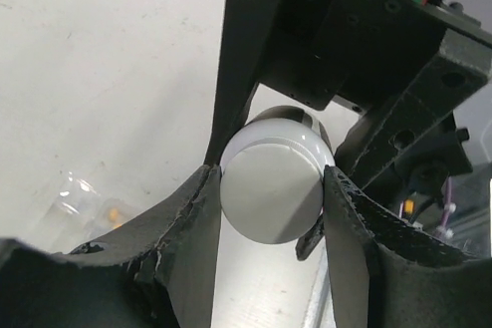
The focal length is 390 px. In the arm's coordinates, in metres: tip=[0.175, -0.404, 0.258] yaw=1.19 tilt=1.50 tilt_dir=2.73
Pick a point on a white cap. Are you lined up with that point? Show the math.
White cap: at (274, 161)
Spot straight below the gripper: (273, 174)
Offset right in the image ≈ -0.004 m
Offset up in the image ≈ 0.001 m
Image right, in the arm's axes = (cos(yaw), sin(yaw)) = (cos(1.19), sin(1.19)) = (0.372, 0.928)
Image up, in the arm's axes = (-sin(yaw), cos(yaw)) = (-0.928, 0.372)
Move = offset right * image right + offset up * image up = -0.004 * (0.372, 0.928) + 0.001 * (-0.928, 0.372) = (-0.002, -0.003) m
Target = tip + move = (0.175, -0.404) + (-0.002, -0.003) = (0.173, -0.407) m
Distance to move = sqrt((-0.002)^2 + (-0.003)^2) = 0.004 m
Lined up (within 0.02 m)? 0.004 < 0.02, so yes
